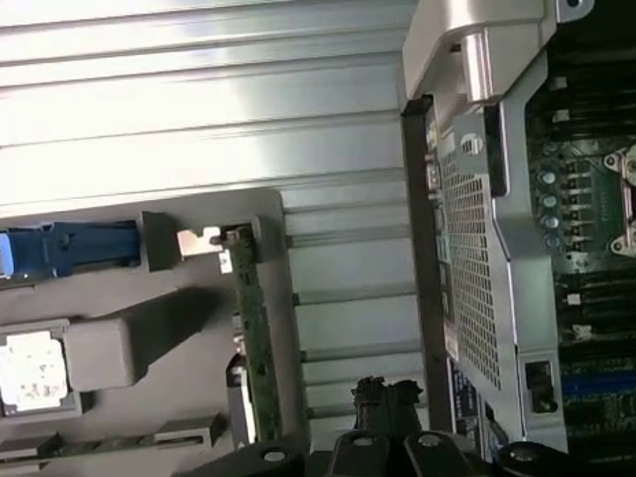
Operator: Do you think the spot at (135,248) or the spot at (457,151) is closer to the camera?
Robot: The spot at (457,151)
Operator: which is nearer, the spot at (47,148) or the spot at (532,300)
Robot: The spot at (532,300)
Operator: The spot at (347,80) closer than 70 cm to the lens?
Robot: Yes
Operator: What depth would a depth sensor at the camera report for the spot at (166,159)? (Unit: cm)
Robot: 37.4 cm
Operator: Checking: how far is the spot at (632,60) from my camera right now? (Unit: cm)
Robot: 33.1 cm
